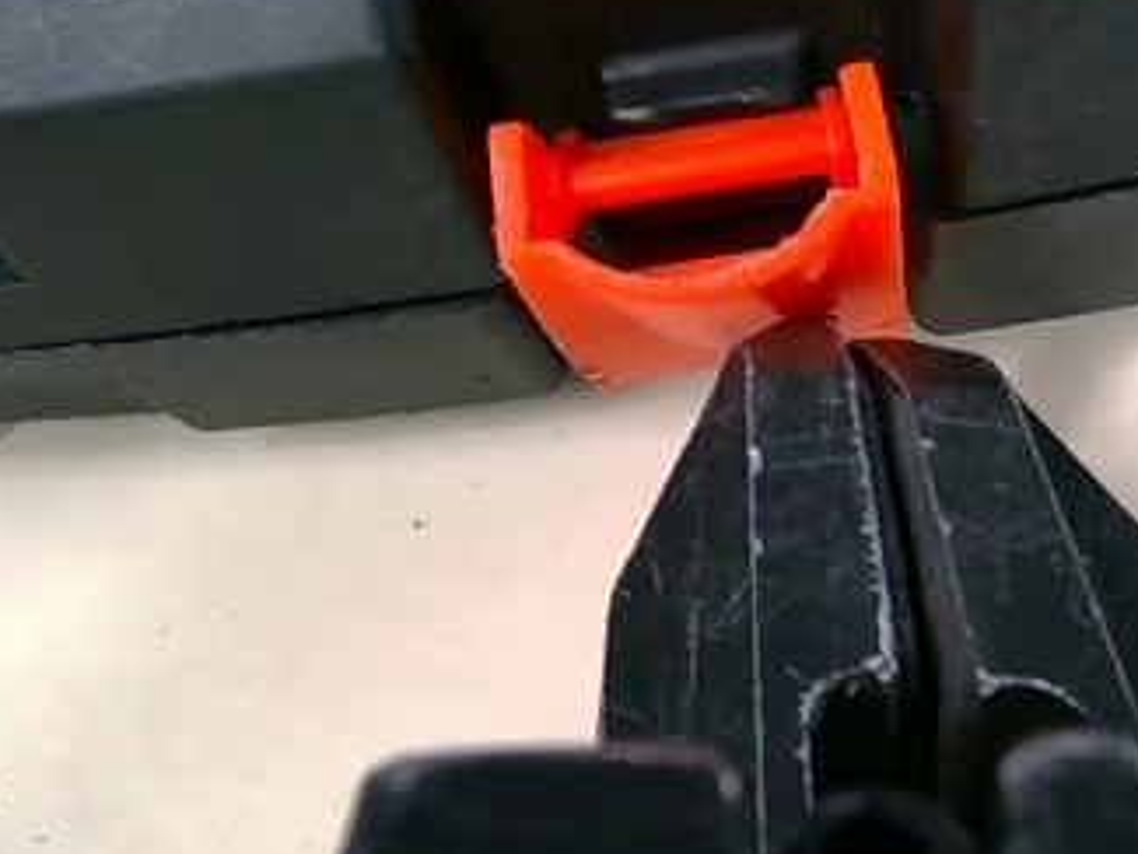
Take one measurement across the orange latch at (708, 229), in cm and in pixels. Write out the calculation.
Physical size ≈ 2.8 cm
Endpoints: (500, 265), (897, 197)
Size in the image = √((897 - 500)² + (265 - 197)²) = 403 px
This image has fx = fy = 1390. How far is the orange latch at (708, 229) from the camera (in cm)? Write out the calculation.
Distance = focal length × physical size / size in the image = 1390 × 2.8 / 403 = 9.7 cm
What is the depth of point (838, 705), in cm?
6.3
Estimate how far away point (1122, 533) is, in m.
0.076
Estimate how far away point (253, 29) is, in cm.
8.2
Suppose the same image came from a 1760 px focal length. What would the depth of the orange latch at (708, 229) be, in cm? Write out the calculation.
Distance = focal length × physical size / size in the image = 1760 × 2.8 / 403 = 12.2 cm
